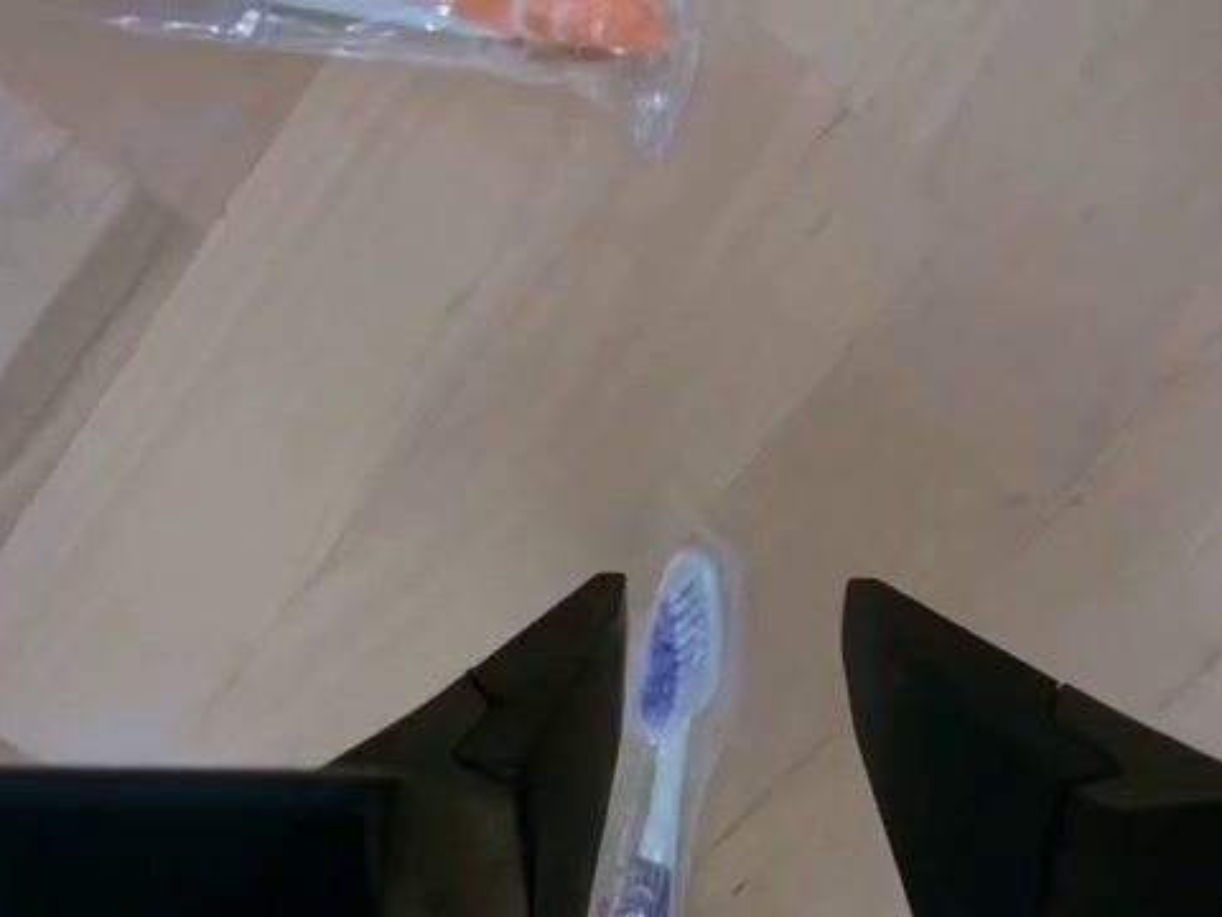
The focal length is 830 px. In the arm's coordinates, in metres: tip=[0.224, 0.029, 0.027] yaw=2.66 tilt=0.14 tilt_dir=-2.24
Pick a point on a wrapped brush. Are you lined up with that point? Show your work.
Wrapped brush: pixel (673, 689)
Going straight down, the gripper lands at: (707, 521)
Gap right in the image: about -0.006 m
Gap up in the image: about -0.035 m
Image right, in the arm's axes = (cos(yaw), sin(yaw)) = (cos(2.66), sin(2.66)) = (-0.886, 0.463)
Image up, in the arm's axes = (-sin(yaw), cos(yaw)) = (-0.463, -0.886)
Move = gap right * image right + gap up * image up = -0.006 * (-0.886, 0.463) + (-0.035) * (-0.463, -0.886) = (0.022, 0.028) m
Target = tip + move = (0.224, 0.029) + (0.022, 0.028) = (0.246, 0.057) m
Distance to move = sqrt(0.022^2 + 0.028^2) = 0.036 m
Lined up (within 0.02 m)? 0.036 >= 0.02, so no
